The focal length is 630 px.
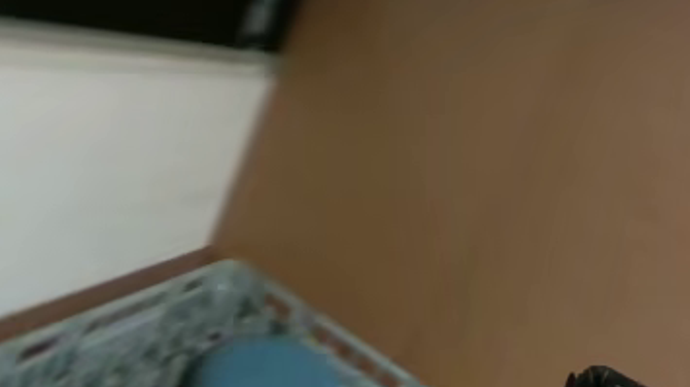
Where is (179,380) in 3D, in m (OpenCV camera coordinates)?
(-0.207, 0.232, 0.772)

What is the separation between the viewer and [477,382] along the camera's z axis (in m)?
1.036

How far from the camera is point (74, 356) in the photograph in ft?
2.300

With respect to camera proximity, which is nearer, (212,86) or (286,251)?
(212,86)

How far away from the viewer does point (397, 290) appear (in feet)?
3.516

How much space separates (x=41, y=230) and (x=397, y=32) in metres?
0.605

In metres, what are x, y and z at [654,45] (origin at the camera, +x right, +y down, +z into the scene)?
(0.403, -0.196, 0.877)

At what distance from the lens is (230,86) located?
1.020 m

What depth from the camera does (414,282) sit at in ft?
3.469

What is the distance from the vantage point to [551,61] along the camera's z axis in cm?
92.6

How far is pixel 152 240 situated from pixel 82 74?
15.00 inches

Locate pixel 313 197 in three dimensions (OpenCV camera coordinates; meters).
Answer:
(-0.058, 0.006, 1.111)

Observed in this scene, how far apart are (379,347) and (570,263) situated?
1.112 feet

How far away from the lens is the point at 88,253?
891mm

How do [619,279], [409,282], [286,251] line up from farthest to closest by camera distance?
1. [286,251]
2. [409,282]
3. [619,279]

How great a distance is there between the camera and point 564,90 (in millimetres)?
926

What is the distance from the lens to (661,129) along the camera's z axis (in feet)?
2.917

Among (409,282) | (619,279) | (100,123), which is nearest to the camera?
(100,123)

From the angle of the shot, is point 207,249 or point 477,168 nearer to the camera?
point 477,168

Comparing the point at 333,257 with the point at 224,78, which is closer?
the point at 224,78

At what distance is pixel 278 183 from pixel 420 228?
26.9 cm

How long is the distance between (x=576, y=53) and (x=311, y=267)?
546mm

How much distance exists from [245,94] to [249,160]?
0.448 feet
